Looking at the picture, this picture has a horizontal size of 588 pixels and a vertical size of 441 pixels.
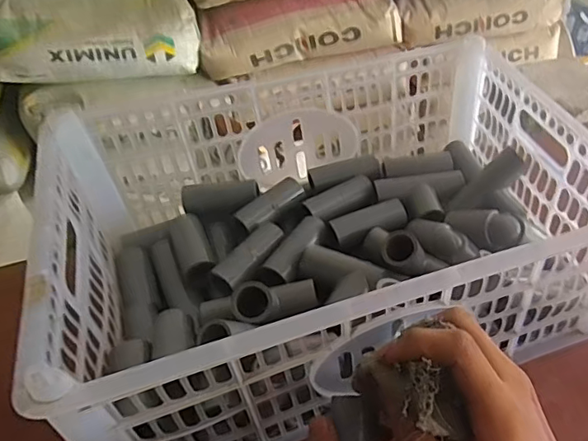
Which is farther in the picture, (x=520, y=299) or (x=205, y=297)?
(x=205, y=297)

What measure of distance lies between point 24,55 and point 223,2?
1.097ft

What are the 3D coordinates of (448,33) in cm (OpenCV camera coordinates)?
(34.8, -41.8, 113.6)

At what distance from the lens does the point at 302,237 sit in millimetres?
458

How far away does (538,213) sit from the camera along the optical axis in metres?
0.466

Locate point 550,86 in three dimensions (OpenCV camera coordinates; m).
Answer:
(0.485, -0.254, 0.925)

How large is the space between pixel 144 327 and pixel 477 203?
0.302m

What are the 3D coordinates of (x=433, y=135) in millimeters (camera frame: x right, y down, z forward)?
(130, -78, 468)

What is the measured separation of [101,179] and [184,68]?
22.95 inches

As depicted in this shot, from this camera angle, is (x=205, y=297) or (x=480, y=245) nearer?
(x=480, y=245)

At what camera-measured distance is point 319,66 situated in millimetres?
1112

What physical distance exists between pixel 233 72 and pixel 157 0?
172 mm

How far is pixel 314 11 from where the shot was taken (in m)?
1.031

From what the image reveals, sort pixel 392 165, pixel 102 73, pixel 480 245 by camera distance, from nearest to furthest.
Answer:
pixel 480 245 → pixel 392 165 → pixel 102 73

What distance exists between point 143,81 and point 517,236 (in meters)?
0.824

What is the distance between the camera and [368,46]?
1076 mm

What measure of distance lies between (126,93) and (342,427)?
88.9 centimetres

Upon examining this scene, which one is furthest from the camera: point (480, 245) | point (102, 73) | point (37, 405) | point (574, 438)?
point (102, 73)

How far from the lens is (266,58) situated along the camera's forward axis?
1.059 meters

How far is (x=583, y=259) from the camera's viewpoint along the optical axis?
0.424 meters

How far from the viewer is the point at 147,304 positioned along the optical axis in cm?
46.8

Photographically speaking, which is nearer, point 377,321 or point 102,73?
point 377,321

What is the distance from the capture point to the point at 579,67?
0.960 meters
